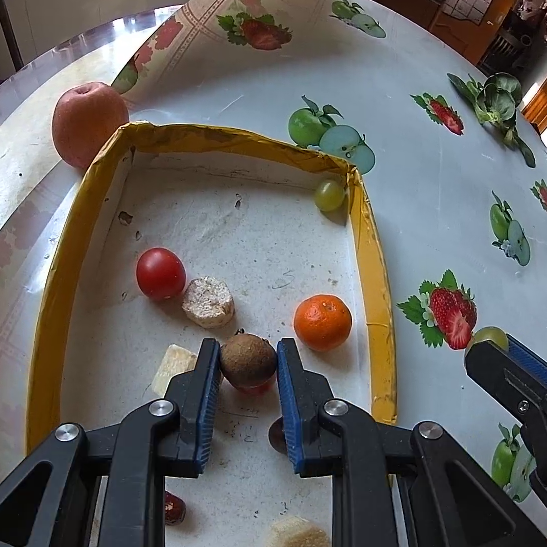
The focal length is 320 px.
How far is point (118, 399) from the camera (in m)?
0.163
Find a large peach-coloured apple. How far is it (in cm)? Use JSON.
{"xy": [90, 122], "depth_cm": 19.9}
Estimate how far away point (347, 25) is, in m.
0.327
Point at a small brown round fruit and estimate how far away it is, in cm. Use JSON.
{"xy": [248, 359], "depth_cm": 11.0}
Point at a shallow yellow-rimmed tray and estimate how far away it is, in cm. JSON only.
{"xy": [375, 258], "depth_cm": 19.4}
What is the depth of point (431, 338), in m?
0.215
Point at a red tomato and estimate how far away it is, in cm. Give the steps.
Location: (161, 272)
Edges: (152, 247), (167, 299)
Size in pixels = √((167 − 152)² + (299 − 247)²) = 54 px
Real size ≈ 3.2 cm
Distance from the camera = focal length × real size / size in pixels = 320 × 3.2 / 54 = 19.0 cm
